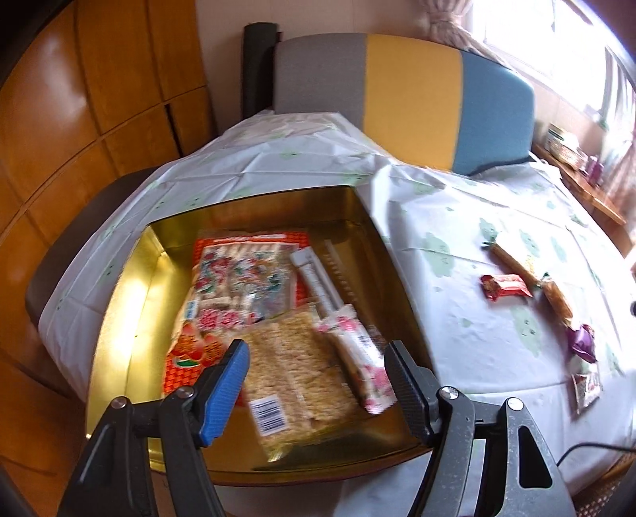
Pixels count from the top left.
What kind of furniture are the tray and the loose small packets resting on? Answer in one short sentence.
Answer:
They are on a bed covered with a pale, lightly patterned sheet.
From where the camera sits, does the spot at pixel x=357, y=353 lie nearer than the large red-and-white printed snack bag at pixel x=235, y=286?
Answer:
yes
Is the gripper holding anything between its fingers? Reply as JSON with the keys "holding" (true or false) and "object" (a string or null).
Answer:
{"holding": false, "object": null}
Which has the lower depth value, the spot at x=202, y=175 or the spot at x=170, y=140?
Answer:
spot at x=202, y=175
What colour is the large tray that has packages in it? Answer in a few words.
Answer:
Shiny gold
